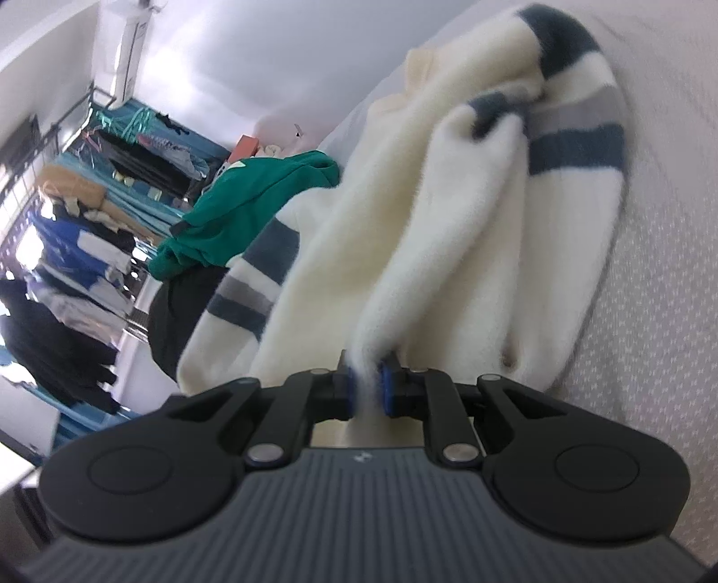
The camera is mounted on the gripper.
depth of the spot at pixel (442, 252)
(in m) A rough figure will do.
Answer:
Looks like 0.13 meters.
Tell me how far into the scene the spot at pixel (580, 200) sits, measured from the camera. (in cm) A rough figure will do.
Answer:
About 17 centimeters from the camera.
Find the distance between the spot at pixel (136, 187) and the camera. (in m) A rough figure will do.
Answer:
About 1.55 meters from the camera.
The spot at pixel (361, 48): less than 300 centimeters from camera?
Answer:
Yes
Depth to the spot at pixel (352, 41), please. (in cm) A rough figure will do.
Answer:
That's 135 centimeters.
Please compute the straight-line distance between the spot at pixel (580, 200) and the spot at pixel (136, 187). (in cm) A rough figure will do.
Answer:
Somewhere around 208 centimeters.
